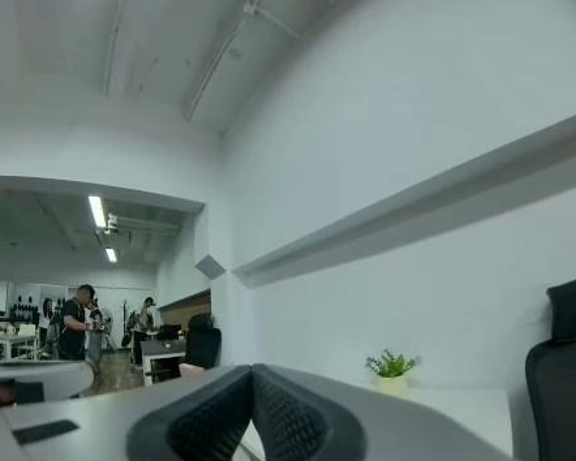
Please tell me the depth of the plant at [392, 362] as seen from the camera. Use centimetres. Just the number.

62.0

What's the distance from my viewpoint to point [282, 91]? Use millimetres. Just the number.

1457

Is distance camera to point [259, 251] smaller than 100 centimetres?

No

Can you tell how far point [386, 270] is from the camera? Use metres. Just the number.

0.820

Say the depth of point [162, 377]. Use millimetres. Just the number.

1222

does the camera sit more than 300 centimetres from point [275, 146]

No

